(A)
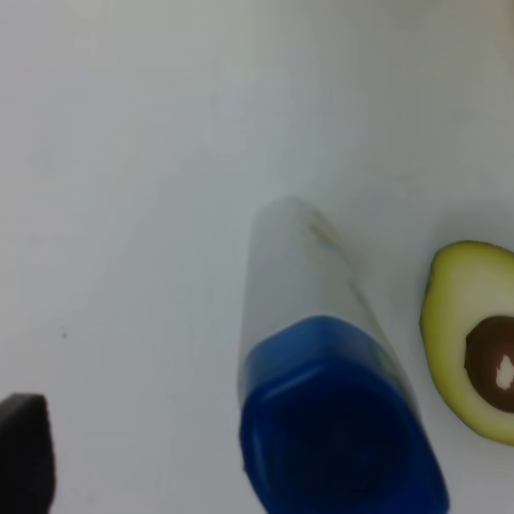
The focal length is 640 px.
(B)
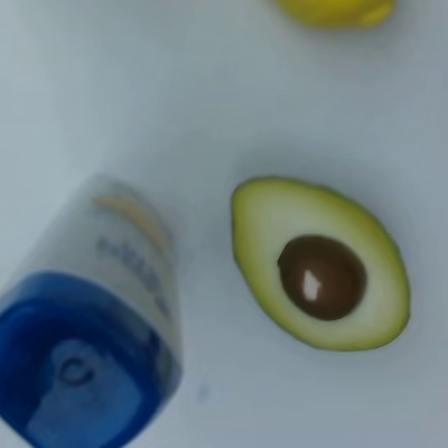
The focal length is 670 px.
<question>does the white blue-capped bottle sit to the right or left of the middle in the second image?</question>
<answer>Left.</answer>
